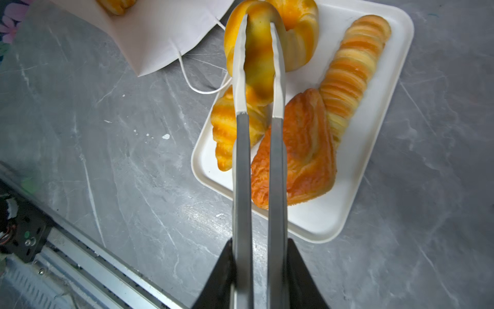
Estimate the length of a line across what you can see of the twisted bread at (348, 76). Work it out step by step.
Actual span ≈ 4.9 cm
Edges: (329, 67), (366, 85)
Span in pixels = √((366 - 329)² + (85 - 67)²) = 41 px
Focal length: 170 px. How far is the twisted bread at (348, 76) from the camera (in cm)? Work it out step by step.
Distance from the camera = focal length × actual span / span in pixels = 170 × 4.9 / 41 = 20.3 cm
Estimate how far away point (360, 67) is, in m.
0.208
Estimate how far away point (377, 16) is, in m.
0.221
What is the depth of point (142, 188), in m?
0.280
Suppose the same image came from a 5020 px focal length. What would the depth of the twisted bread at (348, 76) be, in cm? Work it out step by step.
Distance from the camera = focal length × actual span / span in pixels = 5020 × 4.9 / 41 = 600.0 cm
